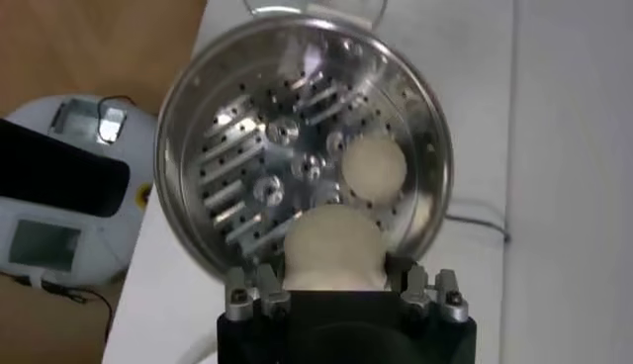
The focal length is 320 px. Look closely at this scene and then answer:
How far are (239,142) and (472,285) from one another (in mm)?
441

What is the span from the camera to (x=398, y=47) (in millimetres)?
611

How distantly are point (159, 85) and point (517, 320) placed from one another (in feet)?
4.534

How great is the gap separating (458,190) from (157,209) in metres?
0.500

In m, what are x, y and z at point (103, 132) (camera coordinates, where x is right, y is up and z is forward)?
(-0.707, 0.167, 1.047)

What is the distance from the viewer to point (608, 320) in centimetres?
46.7

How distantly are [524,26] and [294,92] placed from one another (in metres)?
0.536

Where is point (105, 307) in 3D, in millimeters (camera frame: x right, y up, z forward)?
(-746, -429, 1113)

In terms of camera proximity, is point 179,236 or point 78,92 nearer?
point 179,236

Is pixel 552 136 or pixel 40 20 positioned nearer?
pixel 552 136

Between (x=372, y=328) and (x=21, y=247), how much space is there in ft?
3.794

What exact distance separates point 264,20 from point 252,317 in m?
0.297

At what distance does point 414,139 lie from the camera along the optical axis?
379mm

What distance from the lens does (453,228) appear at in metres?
0.555

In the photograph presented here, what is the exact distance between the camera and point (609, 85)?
531 mm

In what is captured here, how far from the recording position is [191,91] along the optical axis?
0.335 m

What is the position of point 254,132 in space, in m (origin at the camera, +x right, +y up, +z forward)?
(-0.077, 0.060, 0.382)

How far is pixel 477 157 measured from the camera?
590mm

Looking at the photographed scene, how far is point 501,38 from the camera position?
65.2 centimetres

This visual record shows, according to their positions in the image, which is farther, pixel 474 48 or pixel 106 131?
pixel 106 131

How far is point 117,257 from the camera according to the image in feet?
3.061

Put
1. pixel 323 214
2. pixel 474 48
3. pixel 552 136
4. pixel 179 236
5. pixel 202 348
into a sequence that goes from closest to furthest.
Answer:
pixel 323 214 < pixel 179 236 < pixel 202 348 < pixel 552 136 < pixel 474 48

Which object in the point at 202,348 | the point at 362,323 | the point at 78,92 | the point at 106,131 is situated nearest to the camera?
the point at 362,323
